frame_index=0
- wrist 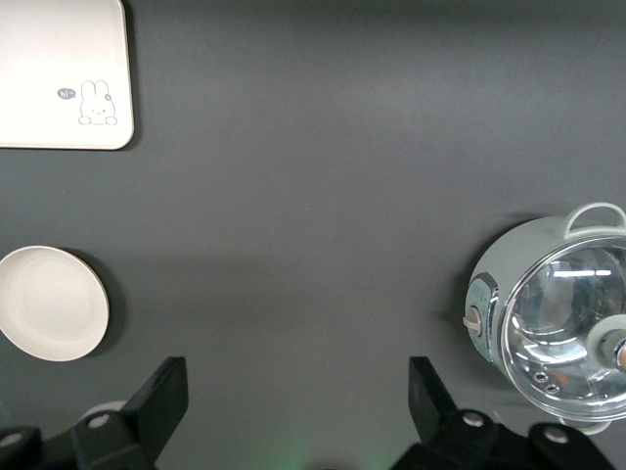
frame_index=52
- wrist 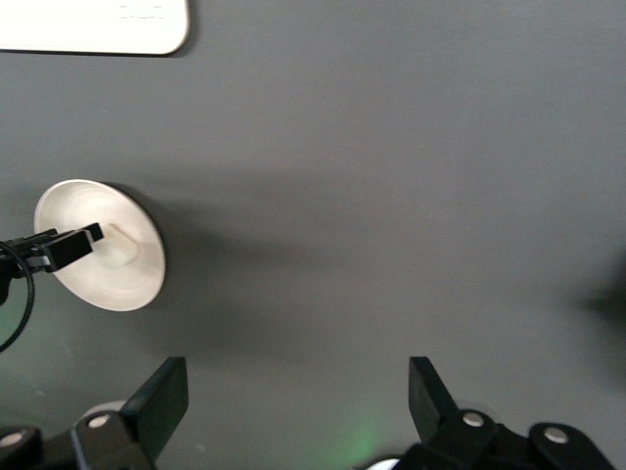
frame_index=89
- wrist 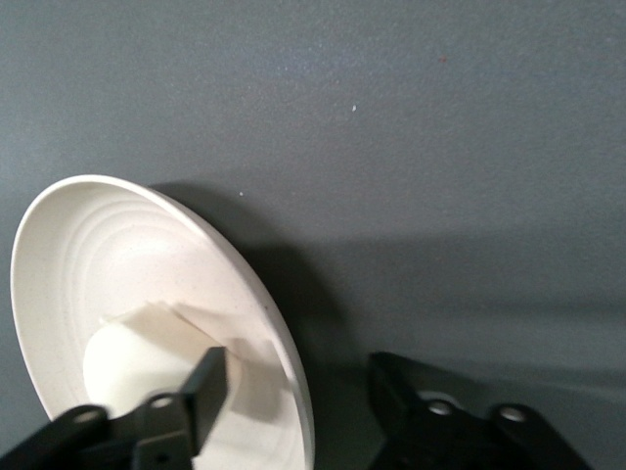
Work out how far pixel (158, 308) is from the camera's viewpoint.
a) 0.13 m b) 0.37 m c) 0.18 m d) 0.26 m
c)
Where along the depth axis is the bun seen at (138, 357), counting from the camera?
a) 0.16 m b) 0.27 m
a)
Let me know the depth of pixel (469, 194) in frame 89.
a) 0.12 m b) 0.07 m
a)
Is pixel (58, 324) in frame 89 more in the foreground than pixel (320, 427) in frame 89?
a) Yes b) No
b)
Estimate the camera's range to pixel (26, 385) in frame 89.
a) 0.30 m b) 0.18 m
a)
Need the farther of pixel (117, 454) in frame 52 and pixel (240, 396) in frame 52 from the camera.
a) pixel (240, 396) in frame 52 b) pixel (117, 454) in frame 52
a)
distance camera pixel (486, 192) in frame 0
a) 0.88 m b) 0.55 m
b)
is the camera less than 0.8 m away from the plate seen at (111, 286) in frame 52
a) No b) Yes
b)
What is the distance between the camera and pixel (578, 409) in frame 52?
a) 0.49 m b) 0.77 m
a)
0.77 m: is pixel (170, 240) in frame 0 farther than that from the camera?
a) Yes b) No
b)
